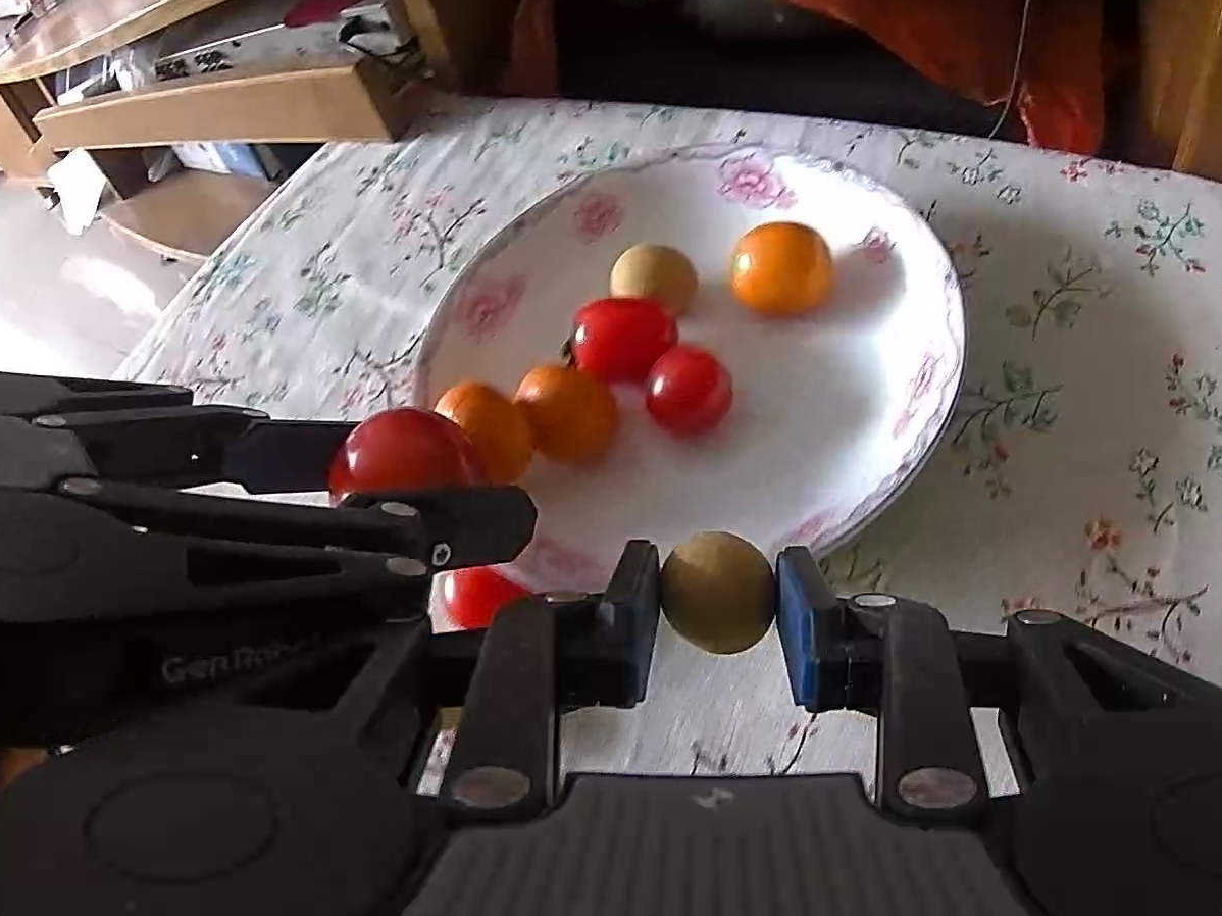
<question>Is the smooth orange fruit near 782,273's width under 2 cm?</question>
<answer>No</answer>
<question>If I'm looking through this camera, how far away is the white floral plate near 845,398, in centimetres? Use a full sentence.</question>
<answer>Relative to the camera, the white floral plate near 845,398 sits at a depth of 23.8 cm.</answer>
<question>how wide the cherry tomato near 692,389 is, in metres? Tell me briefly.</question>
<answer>Edge to edge, the cherry tomato near 692,389 spans 0.027 m.</answer>
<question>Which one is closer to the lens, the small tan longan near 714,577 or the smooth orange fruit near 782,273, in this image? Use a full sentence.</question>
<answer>Looking at the small tan longan near 714,577 and the smooth orange fruit near 782,273, what sits nearer the lens is the small tan longan.</answer>
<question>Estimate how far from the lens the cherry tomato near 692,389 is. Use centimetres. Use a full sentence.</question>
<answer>Relative to the camera, the cherry tomato near 692,389 sits at a depth of 22.9 cm.</answer>
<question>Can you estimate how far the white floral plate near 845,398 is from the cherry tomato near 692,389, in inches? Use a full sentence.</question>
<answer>The direct distance between the cherry tomato near 692,389 and the white floral plate near 845,398 works out to 1.9 in.</answer>
